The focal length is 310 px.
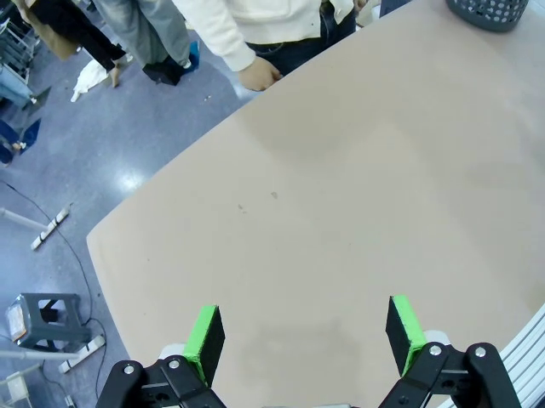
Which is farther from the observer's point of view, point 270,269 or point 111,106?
point 111,106

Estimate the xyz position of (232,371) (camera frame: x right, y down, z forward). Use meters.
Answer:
(-0.056, 0.242, 0.408)

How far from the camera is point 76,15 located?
58.64 inches

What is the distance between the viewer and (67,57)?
172.2 centimetres

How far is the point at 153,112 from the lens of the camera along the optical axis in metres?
1.82

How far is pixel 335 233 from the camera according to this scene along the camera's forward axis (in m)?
0.43

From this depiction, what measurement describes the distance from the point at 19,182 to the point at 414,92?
3000 millimetres

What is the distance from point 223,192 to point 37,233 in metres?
2.13

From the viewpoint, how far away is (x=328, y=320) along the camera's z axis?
0.40 metres

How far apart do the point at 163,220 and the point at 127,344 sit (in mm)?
235

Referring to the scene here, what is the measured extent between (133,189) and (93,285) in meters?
0.61

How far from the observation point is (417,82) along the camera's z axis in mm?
467

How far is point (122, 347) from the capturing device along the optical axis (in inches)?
54.20

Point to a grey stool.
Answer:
(43, 319)

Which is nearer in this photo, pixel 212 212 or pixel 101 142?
pixel 212 212

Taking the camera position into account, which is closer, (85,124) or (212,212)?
(212,212)

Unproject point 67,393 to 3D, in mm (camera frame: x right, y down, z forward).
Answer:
(-1287, 1176, 1381)

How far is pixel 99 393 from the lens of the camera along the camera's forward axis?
1.33 m
